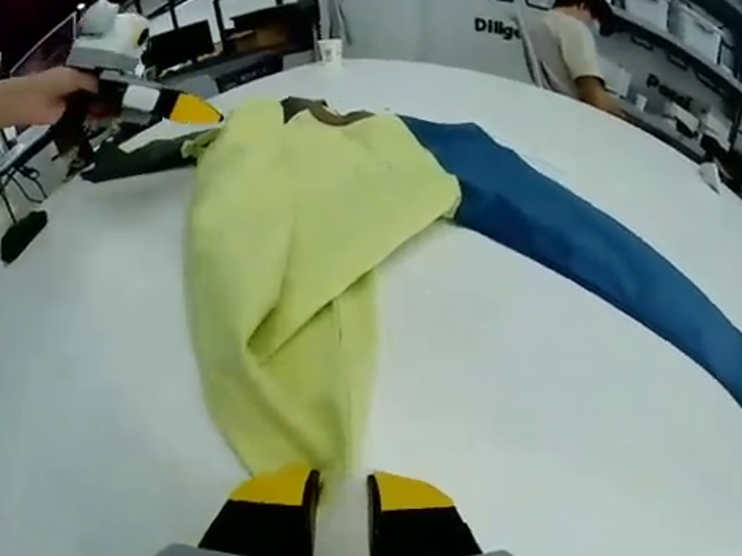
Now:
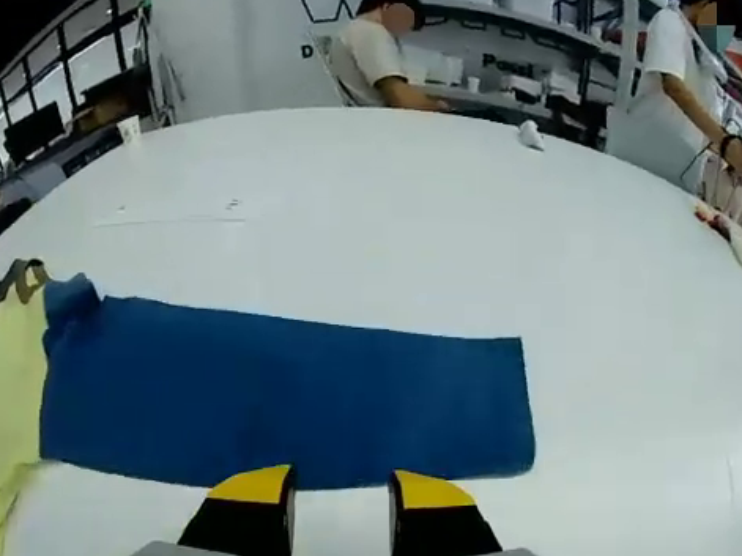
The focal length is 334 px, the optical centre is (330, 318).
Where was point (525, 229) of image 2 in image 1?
[539, 329]
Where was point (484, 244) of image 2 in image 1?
[466, 336]
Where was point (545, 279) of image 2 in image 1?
[528, 451]
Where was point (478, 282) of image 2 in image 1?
[423, 413]
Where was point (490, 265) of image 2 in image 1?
[458, 384]
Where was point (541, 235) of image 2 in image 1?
[558, 353]
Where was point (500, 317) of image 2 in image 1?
hidden
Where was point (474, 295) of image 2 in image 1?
[406, 438]
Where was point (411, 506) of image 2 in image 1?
on the gripper
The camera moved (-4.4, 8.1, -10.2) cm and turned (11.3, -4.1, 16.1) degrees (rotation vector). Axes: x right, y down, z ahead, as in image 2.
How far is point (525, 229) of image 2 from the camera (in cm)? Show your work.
Match in image 1: (539, 329)
Lens distortion: too large to triangulate
Estimated depth ≈ 24.9 cm
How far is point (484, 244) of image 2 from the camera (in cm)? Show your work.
Match in image 1: (466, 336)
Lens distortion: too large to triangulate
Estimated depth ≈ 25.5 cm
